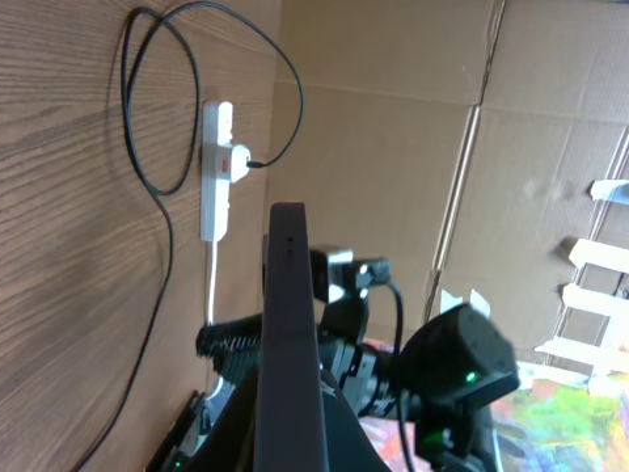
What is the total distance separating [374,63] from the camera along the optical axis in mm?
919

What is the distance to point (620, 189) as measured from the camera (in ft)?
3.036

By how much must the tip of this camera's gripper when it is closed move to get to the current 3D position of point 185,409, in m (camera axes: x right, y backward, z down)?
(-0.207, -0.591, 0.251)

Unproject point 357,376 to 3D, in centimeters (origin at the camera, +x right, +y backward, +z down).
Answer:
(2.9, -29.7, 9.8)

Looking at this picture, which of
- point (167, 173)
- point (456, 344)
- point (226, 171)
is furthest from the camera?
point (226, 171)

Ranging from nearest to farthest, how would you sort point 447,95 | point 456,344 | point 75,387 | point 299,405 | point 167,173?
1. point 299,405
2. point 456,344
3. point 75,387
4. point 167,173
5. point 447,95

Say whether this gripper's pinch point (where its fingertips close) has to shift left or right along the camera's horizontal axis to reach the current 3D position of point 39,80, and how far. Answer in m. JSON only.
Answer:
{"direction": "left", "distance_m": 0.187}

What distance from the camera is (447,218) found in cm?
99.2

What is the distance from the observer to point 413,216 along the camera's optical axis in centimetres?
100.1

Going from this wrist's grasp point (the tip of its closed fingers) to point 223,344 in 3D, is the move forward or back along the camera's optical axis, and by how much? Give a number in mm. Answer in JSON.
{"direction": "forward", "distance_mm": 222}

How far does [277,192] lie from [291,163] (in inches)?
3.09

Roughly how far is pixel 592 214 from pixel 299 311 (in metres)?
1.063

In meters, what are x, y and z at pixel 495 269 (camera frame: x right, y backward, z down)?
(0.423, -1.011, 0.078)

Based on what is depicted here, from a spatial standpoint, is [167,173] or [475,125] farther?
[475,125]

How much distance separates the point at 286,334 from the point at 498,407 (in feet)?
4.034

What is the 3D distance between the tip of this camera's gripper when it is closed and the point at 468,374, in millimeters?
257

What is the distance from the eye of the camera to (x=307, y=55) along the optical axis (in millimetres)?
933

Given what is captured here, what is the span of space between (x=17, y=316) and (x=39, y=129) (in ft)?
0.452

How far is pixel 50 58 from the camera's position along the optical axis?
294 millimetres

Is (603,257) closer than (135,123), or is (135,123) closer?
(135,123)

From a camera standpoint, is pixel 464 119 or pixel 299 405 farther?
pixel 464 119

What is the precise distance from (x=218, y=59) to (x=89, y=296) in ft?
1.260

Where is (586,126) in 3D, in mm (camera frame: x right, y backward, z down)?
(562, -899, -227)

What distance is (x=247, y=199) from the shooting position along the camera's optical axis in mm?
869

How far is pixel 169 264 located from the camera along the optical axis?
0.546 m

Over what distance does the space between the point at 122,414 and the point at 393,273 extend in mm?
712

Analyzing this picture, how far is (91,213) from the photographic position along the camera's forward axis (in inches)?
14.50
